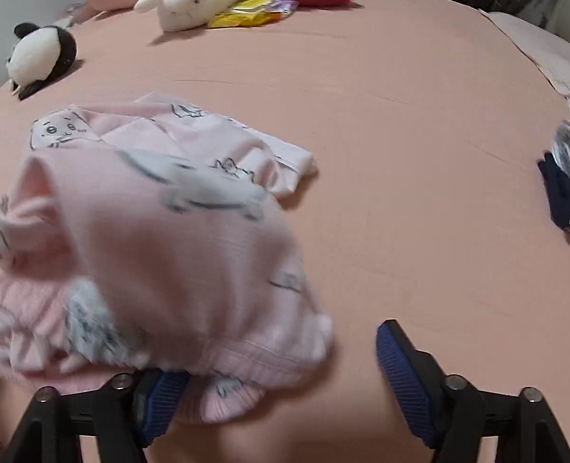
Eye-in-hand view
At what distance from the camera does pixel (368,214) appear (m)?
Roughly 0.148m from the viewpoint.
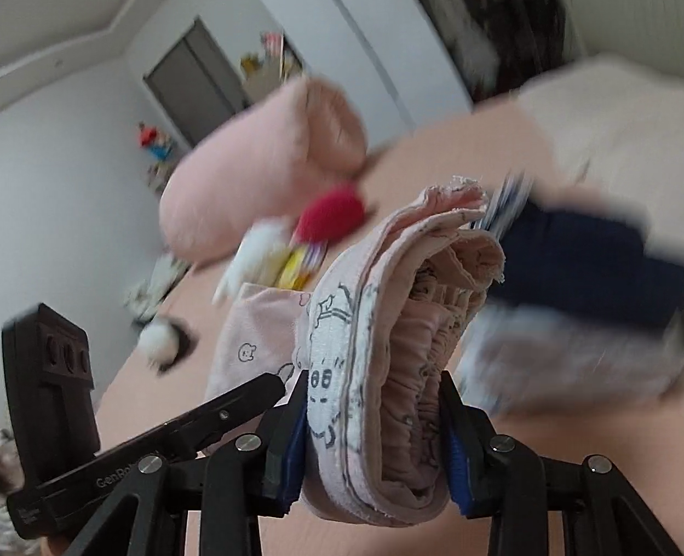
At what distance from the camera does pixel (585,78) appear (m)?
Roughly 0.678m from the viewpoint.
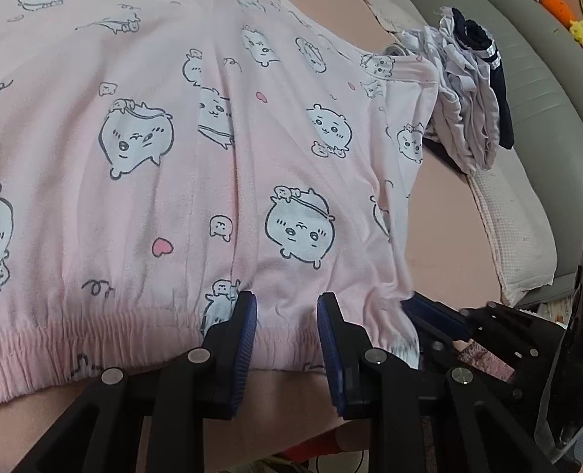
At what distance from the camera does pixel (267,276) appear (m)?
Roughly 0.126m from the viewpoint.
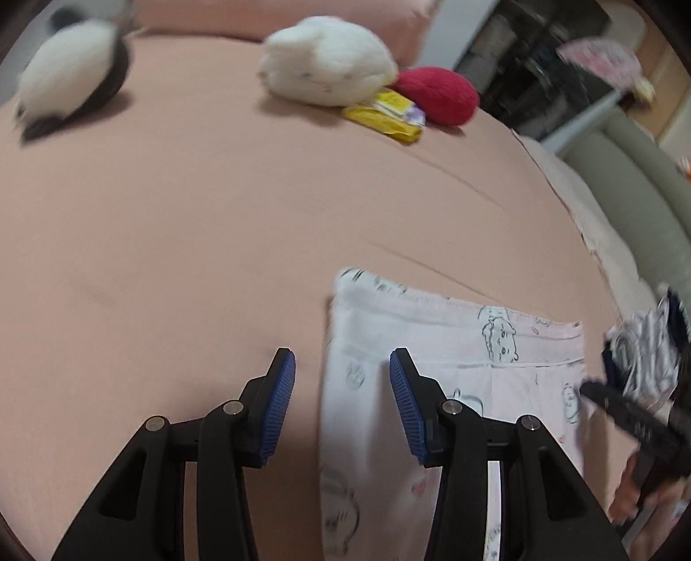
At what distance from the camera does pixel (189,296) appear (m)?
Roughly 0.123m from the viewpoint.
